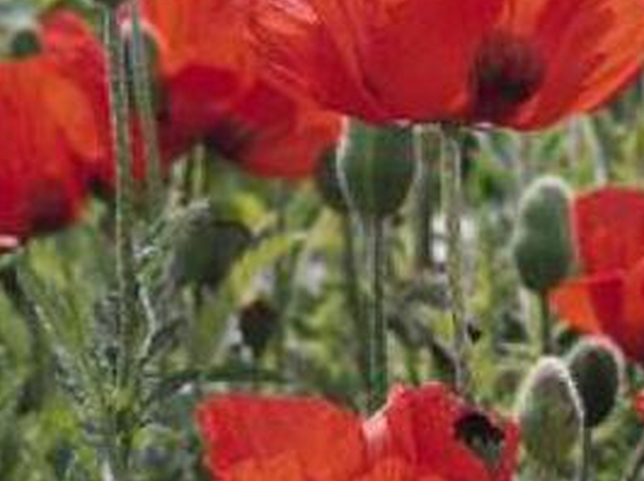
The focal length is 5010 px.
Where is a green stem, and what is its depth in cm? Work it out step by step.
Pixel: (122, 187)
Opposite edges: (107, 8), (127, 380)
Size in the image = √((127 - 107)² + (380 - 8)²) = 373 px
Real size ≈ 10.6 cm
Depth = focal length · real size / size in the image = 5010 · 10.6 / 373 = 142.4 cm
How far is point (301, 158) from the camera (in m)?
1.785
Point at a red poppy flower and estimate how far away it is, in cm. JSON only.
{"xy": [453, 13], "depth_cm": 135.3}
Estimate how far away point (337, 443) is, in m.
1.301
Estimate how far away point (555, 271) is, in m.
1.615
